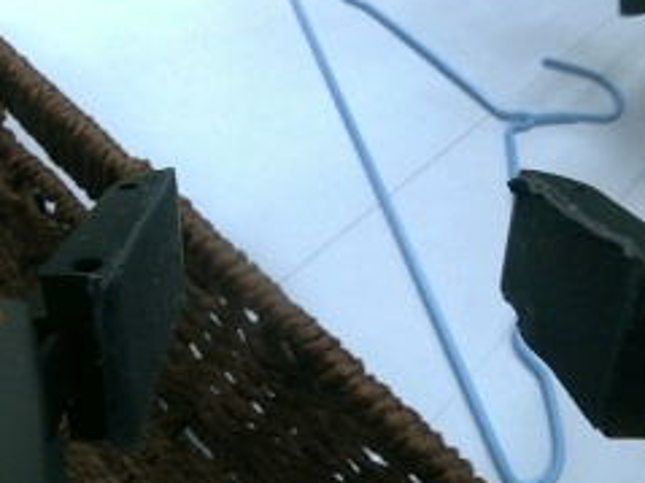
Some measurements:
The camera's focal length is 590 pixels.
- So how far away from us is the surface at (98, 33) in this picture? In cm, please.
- Around 34.5 cm
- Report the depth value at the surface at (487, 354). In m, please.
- Around 0.273 m
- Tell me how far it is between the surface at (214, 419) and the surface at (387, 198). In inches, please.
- Around 6.5 in
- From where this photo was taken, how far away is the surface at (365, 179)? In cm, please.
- Around 32.0 cm
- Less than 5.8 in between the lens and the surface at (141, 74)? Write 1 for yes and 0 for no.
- 0
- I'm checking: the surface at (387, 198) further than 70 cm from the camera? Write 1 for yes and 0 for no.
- 0
